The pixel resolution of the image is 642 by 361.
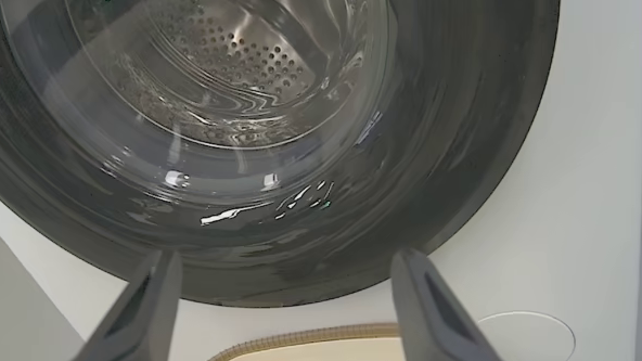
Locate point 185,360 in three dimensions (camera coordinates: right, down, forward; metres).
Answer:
(-0.152, 0.202, 0.594)

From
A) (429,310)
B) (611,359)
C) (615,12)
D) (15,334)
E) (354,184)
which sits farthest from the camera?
(15,334)

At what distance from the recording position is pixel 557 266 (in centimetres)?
45.8

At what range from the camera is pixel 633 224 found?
1.397ft

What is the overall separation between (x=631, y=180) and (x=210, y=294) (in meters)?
0.337

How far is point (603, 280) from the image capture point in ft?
1.513

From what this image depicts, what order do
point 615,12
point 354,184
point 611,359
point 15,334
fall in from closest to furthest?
point 615,12 < point 354,184 < point 611,359 < point 15,334

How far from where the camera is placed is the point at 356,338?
520 mm

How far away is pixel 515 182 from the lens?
1.358 feet

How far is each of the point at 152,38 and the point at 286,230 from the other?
19.2 centimetres

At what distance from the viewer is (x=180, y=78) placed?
452 mm

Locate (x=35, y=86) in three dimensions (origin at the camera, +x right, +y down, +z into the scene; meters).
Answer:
(-0.226, -0.075, 0.405)

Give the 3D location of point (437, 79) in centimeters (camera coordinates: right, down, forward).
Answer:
(7.1, -6.2, 34.1)

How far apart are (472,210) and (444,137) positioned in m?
0.058

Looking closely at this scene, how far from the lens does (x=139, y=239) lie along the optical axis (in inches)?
17.53

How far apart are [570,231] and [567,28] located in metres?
0.166

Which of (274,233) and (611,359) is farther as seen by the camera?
(611,359)

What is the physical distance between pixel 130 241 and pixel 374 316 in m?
0.235

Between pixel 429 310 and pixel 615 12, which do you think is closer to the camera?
pixel 429 310

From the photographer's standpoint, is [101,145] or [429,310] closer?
[429,310]

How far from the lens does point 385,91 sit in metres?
0.372

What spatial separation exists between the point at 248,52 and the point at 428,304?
37.7 cm

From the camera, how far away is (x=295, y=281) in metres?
0.442
